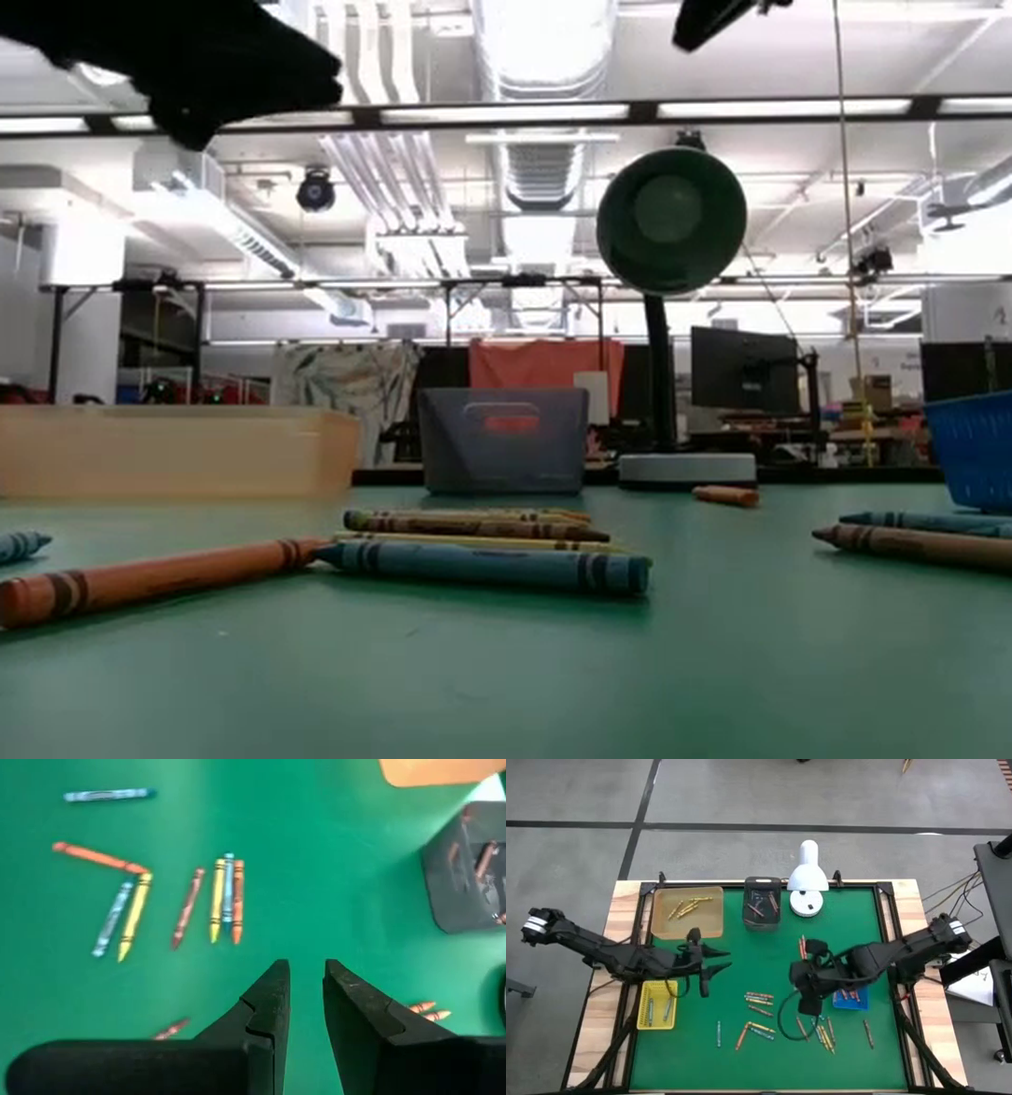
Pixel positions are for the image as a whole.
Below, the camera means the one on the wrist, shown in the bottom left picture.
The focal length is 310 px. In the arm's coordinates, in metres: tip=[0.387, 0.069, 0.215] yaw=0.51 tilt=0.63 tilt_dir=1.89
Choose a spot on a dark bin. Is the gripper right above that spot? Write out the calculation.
Dark bin: pixel (502, 866)
Going straight down, the gripper lands at: (266, 995)
Error right in the picture ≈ 0.322 m
Error up in the picture ≈ 0.172 m
Picture right, in the arm's axes = (cos(yaw), sin(yaw)) = (cos(0.51), sin(0.51)) = (0.873, 0.488)
Picture up, in the arm's axes = (-sin(yaw), cos(yaw)) = (-0.488, 0.873)
Move = error right × picture right + error up × picture up = 0.322 × (0.873, 0.488) + 0.172 × (-0.488, 0.873) = (0.197, 0.307) m
Goal = tip + move = (0.387, 0.069) + (0.197, 0.307) = (0.584, 0.376) m
Length of the move = √(0.197² + 0.307²) = 0.365 m
Lined up (within 0.02 m)? 0.365 ≥ 0.02, so no
